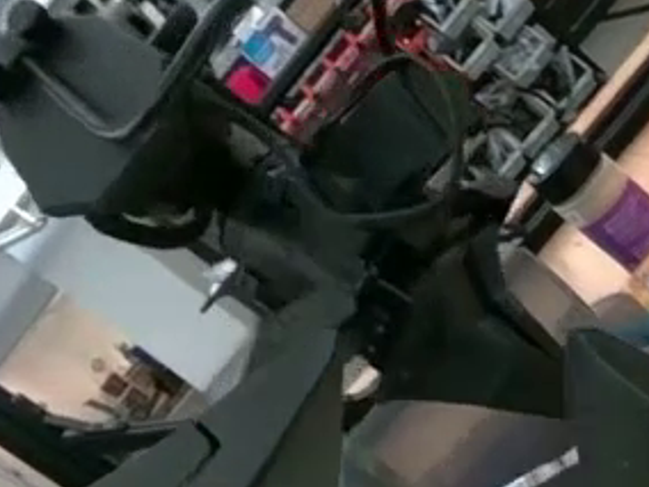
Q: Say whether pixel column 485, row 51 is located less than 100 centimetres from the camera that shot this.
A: No.
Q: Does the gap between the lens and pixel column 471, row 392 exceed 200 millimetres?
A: Yes.
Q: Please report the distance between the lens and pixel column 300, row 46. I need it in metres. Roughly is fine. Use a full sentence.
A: Pixel column 300, row 46 is at a depth of 2.27 metres.
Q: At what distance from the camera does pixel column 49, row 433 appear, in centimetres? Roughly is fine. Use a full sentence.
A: Pixel column 49, row 433 is at a depth of 72 centimetres.
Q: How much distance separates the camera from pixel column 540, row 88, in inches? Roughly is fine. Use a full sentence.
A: Measured from the camera, pixel column 540, row 88 is 88 inches away.
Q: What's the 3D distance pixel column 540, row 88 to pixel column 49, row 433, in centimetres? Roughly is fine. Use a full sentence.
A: As the crow flies, pixel column 540, row 88 to pixel column 49, row 433 is 189 centimetres.
